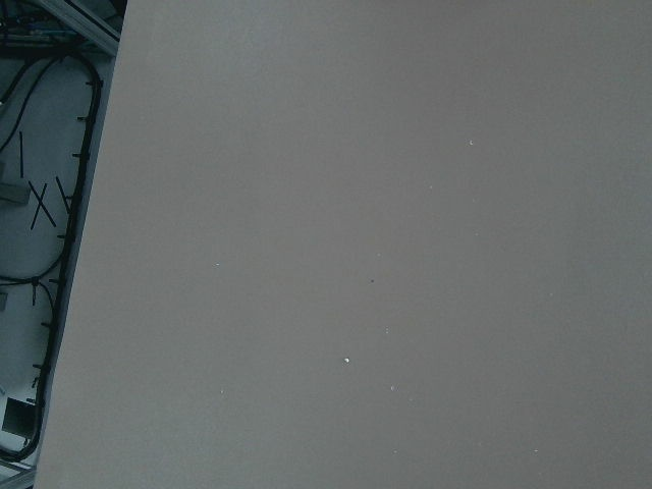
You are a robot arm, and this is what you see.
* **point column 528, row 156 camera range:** 33cm
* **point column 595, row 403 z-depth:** 31cm
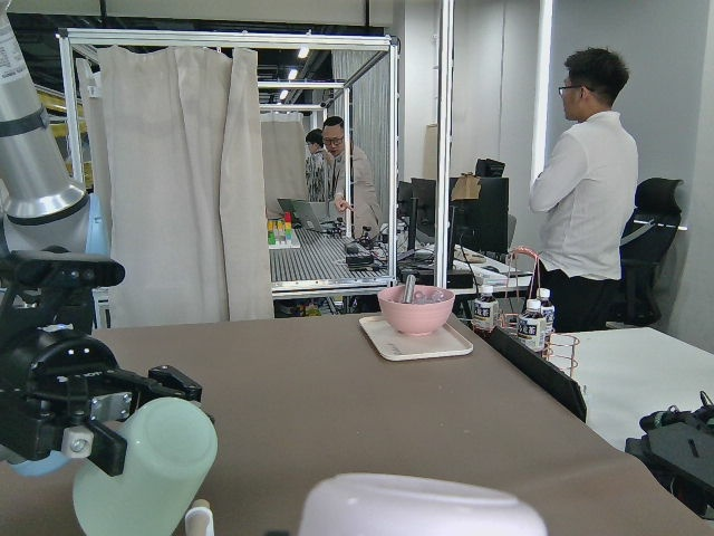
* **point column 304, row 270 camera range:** 236cm
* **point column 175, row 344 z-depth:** 129cm
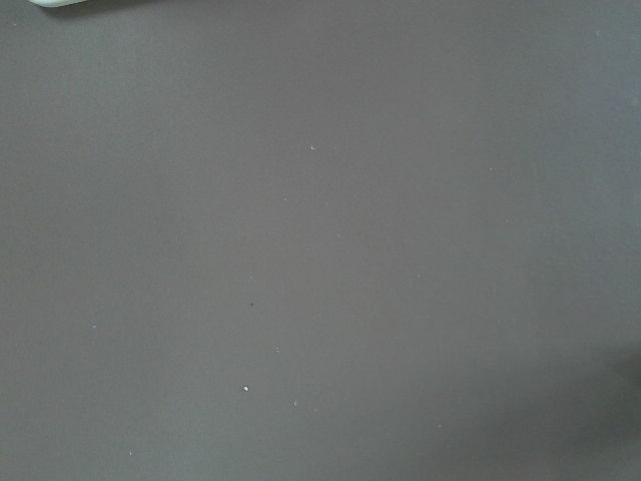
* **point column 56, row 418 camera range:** 35cm
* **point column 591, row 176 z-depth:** 31cm
